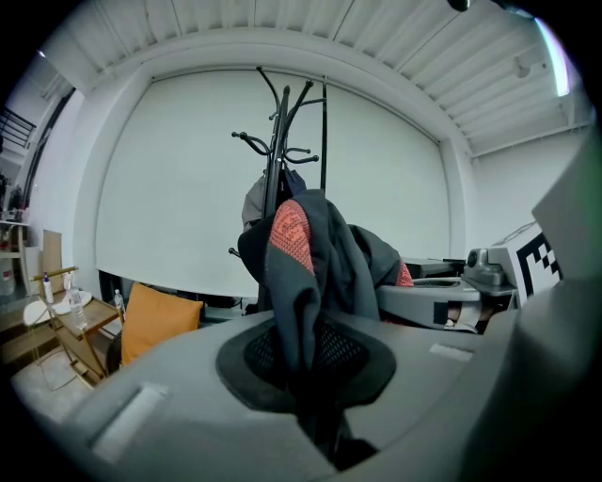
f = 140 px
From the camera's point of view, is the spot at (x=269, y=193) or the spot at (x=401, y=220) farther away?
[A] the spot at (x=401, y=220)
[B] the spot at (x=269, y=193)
A

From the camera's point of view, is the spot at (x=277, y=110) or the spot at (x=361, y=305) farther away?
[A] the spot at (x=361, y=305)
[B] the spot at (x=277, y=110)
B

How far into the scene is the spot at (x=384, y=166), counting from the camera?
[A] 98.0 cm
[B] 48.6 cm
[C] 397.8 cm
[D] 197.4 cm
A

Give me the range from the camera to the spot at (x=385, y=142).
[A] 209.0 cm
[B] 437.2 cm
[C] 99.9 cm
C

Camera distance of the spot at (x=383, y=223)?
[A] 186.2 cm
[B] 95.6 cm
B

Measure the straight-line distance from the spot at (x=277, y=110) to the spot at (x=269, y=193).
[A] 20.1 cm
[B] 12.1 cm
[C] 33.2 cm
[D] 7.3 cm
C

